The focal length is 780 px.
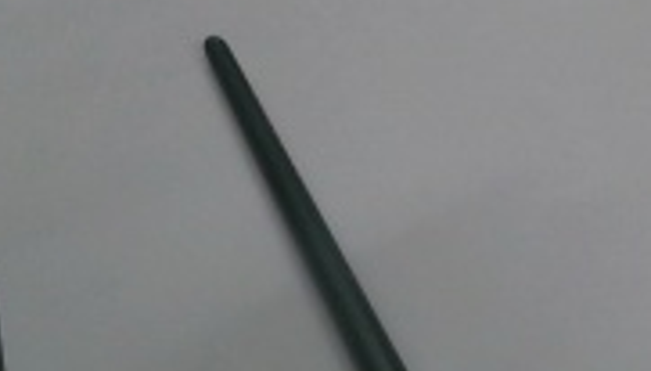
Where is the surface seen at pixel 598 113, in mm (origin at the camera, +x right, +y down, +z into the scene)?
(65, -17, 189)

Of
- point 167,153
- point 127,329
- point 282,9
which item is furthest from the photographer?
point 282,9

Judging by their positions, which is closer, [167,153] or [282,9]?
[167,153]

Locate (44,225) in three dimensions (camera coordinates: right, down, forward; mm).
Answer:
(-53, 8, 147)

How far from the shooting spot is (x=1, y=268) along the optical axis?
141mm

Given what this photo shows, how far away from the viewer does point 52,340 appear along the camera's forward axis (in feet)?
0.443

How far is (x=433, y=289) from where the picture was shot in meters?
0.155

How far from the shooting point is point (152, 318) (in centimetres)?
14.1

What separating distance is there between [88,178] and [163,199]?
15mm

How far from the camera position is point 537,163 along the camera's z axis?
0.581 ft

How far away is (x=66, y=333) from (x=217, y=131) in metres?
0.053

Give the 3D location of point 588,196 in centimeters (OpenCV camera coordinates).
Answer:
(5.8, 0.3, 17.5)

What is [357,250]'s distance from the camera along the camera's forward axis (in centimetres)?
15.6

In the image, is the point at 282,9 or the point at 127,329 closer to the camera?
the point at 127,329

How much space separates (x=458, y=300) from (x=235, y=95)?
0.207 ft

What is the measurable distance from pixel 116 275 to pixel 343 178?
0.167 ft

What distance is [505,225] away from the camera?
16.6 cm

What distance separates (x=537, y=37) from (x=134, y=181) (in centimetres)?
10.6

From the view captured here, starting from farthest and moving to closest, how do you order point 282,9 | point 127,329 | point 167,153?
point 282,9 > point 167,153 > point 127,329

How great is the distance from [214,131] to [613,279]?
8.9 cm

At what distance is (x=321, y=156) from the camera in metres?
0.167

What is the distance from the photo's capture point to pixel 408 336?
0.148 metres

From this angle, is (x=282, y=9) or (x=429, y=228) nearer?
(x=429, y=228)
